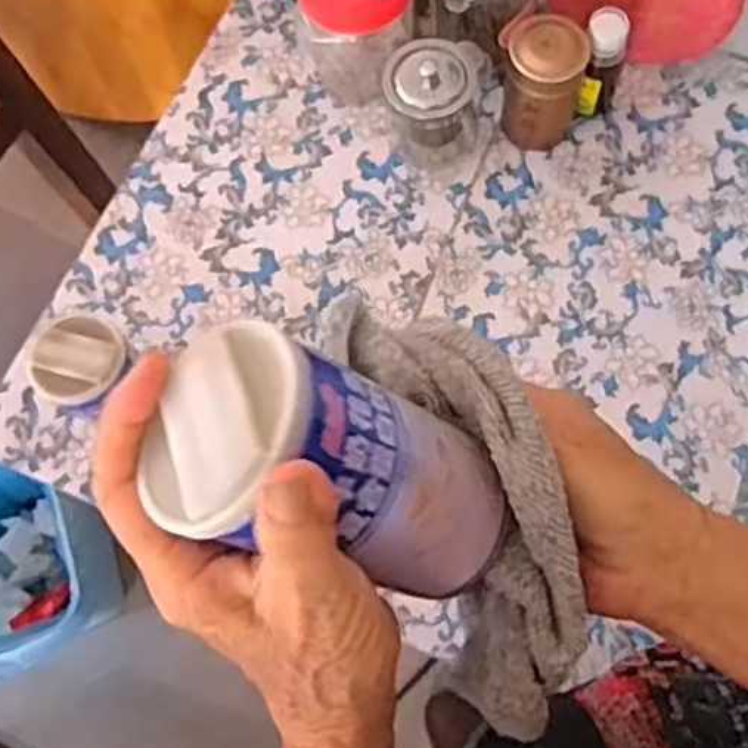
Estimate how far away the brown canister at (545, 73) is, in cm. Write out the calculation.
Endpoints: (543, 11), (543, 151)
Actual size ≈ 12.0 cm
Size in the image = 151 - 11 = 140 px
Focal length ≈ 900 px
Depth = focal length * actual size / size in the image = 900 * 12.0 / 140 = 77.1 cm
